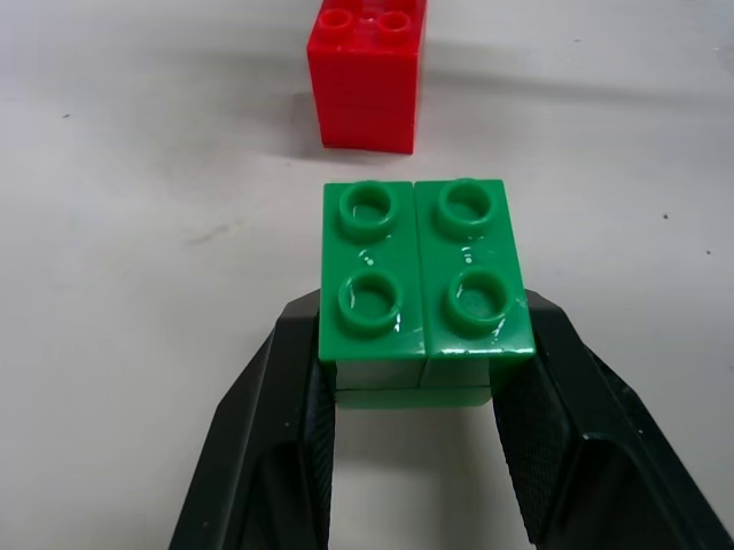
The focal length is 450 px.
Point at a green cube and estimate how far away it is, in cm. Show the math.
Location: (371, 317)
Opposite edges: (367, 181), (373, 388)
Size in the image = sqrt((373 - 367)**2 + (388 - 181)**2) = 207 px
Real size ~ 3.7 cm
Distance from the camera = focal length * real size / size in the image = 450 * 3.7 / 207 = 8.0 cm
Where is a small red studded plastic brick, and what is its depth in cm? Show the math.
Location: (365, 45)
Opposite edges: (310, 68), (419, 77)
Size in the image = sqrt((419 - 310)**2 + (77 - 68)**2) = 109 px
Real size ~ 3.0 cm
Distance from the camera = focal length * real size / size in the image = 450 * 3.0 / 109 = 12.4 cm
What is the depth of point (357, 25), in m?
0.122
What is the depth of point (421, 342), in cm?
7.0
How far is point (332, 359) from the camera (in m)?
0.070
